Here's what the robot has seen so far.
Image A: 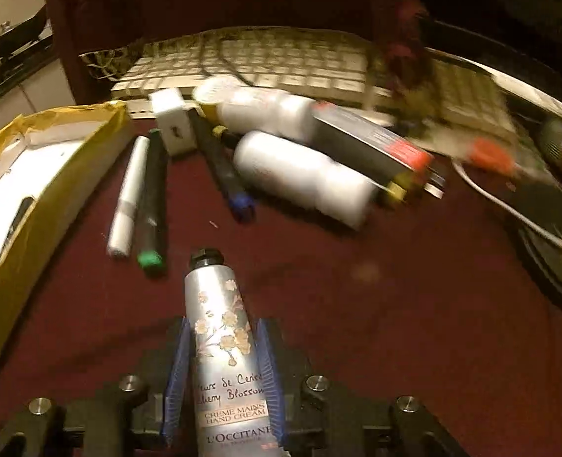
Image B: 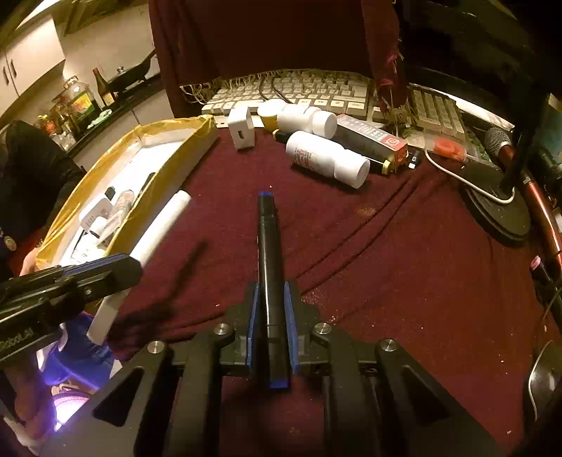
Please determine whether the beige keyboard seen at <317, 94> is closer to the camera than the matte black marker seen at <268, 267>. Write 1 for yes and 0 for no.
0

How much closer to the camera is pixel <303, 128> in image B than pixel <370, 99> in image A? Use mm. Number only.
37

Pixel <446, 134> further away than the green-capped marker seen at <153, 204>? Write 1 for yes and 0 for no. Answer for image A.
1

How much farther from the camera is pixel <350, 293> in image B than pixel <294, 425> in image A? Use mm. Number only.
64

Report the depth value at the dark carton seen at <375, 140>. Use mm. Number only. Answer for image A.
182

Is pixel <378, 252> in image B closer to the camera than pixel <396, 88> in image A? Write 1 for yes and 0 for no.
1

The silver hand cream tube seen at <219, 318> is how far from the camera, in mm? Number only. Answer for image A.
113

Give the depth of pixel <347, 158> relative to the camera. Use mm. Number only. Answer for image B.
170

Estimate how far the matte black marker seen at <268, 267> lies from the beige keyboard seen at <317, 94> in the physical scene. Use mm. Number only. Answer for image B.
273

